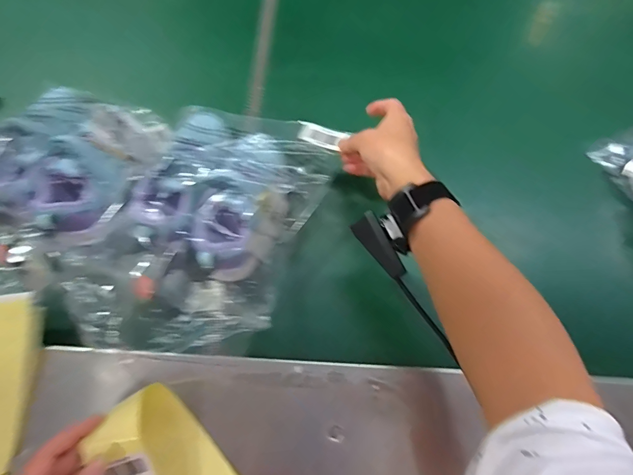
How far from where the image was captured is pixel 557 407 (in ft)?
0.73

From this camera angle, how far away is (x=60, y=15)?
0.73 meters

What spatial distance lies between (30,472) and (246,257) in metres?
0.26

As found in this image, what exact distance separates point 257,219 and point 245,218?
0.01 meters

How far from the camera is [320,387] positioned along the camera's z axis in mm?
376

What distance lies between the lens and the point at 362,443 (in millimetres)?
362

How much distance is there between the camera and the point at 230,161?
0.42 metres

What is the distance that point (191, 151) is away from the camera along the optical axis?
427mm

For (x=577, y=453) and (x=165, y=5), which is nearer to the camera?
(x=577, y=453)

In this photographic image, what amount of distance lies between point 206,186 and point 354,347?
0.776 ft

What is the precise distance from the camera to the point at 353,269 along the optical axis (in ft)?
1.44

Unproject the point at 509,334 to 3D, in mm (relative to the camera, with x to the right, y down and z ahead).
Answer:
(152, 76, 294)

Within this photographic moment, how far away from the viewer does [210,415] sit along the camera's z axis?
0.37 m

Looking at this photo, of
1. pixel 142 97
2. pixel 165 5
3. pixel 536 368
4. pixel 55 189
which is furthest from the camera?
pixel 142 97

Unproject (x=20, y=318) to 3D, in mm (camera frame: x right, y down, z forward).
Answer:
(-305, 84, 383)

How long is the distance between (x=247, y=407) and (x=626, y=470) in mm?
295

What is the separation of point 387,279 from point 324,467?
7.78 inches

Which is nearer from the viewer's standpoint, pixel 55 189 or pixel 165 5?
pixel 55 189

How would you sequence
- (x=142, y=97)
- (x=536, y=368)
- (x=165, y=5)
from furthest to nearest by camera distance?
(x=142, y=97)
(x=165, y=5)
(x=536, y=368)

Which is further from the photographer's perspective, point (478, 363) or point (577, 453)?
point (478, 363)

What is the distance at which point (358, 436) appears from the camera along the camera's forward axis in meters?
0.36

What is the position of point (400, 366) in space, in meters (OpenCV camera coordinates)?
(0.087, 0.133, 0.386)

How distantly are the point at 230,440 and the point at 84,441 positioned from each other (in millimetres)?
125
